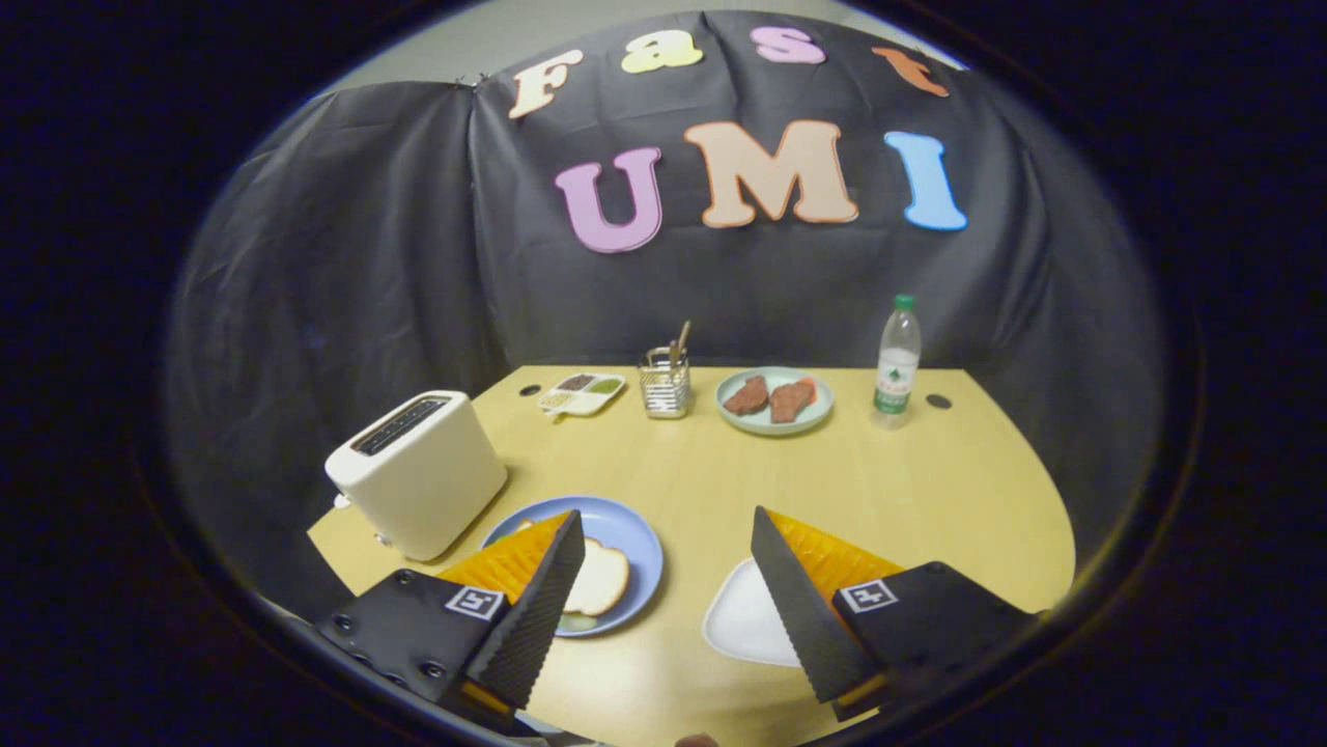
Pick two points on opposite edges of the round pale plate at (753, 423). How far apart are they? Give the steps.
True span ≈ 21.2 cm
Edge pixels: (716, 400), (833, 400)
Apparent span = 833 - 716 = 117 px
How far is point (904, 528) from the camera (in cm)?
29.5
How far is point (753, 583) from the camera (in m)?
0.271
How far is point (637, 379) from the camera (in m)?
0.758
